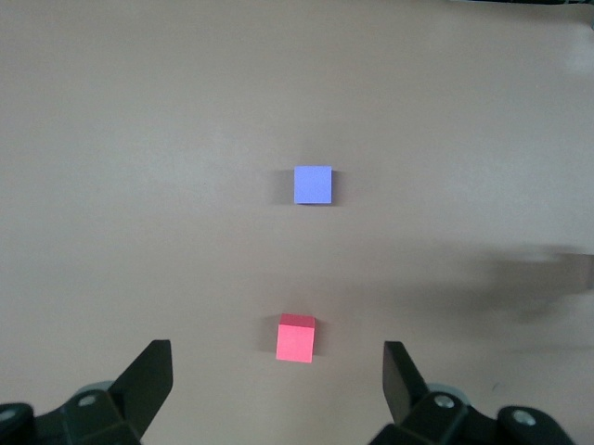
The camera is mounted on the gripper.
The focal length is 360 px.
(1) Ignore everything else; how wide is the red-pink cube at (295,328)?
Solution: Best guess: 6.0 cm.
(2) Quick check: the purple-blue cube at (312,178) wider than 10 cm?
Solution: no
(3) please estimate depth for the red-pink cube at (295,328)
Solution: 60.8 cm, roughly.
